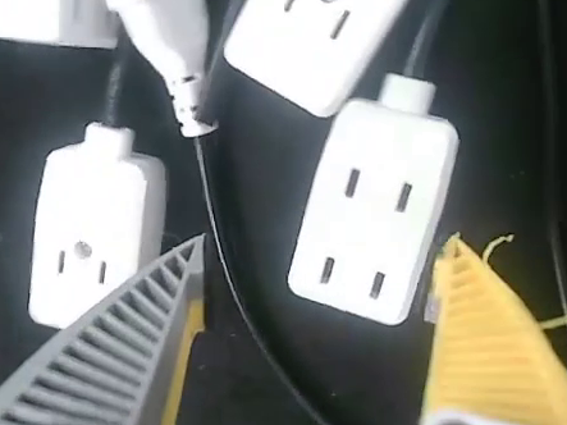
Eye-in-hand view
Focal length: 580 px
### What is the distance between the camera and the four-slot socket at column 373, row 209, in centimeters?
~13.3 centimeters

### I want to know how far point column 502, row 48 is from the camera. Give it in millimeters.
~134 millimeters

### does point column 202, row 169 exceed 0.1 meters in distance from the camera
Yes

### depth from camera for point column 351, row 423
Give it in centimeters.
~17.1 centimeters

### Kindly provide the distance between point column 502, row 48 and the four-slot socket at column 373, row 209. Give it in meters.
~0.048 meters

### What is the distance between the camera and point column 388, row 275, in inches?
~5.4 inches

